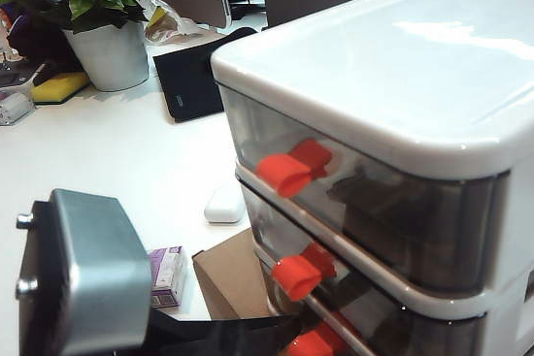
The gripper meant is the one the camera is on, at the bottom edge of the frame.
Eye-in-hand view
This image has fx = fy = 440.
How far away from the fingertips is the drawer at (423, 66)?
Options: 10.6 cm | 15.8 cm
10.6 cm
